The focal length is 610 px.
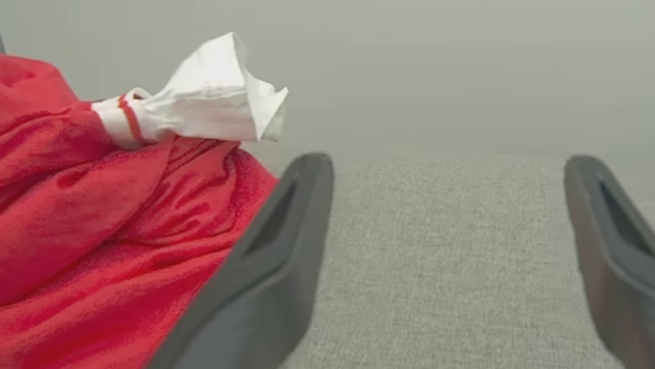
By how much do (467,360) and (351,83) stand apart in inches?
20.91

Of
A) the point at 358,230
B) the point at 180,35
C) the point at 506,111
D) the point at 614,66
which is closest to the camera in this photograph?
the point at 358,230

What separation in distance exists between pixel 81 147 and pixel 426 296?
0.165 m

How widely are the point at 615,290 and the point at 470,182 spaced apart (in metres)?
0.327

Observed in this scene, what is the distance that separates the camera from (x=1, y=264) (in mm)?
264

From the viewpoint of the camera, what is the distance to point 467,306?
0.289 metres

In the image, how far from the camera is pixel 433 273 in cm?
31.5

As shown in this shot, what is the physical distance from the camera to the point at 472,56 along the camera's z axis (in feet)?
2.227

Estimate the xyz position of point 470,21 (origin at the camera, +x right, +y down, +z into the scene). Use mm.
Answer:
(158, -182, 660)

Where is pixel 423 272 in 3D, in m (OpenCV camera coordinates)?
(0.050, 0.046, 0.316)

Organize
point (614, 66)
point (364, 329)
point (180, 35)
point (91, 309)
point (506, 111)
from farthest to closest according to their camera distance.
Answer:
point (180, 35), point (506, 111), point (614, 66), point (364, 329), point (91, 309)

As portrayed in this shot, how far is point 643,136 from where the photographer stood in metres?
0.655

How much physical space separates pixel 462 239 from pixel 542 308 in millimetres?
70

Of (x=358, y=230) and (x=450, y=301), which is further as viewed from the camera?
(x=358, y=230)

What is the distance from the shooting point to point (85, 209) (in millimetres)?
273

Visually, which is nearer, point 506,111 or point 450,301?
point 450,301

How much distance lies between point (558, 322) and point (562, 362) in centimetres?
2.3

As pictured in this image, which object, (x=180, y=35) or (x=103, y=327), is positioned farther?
(x=180, y=35)

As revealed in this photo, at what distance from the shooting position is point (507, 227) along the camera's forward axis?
34.3 cm

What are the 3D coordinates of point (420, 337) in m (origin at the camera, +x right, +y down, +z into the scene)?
(0.042, 0.069, 0.278)

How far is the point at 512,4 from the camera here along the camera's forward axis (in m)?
0.632

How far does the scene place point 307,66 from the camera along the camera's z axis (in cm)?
76.0

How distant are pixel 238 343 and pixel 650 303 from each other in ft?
0.163
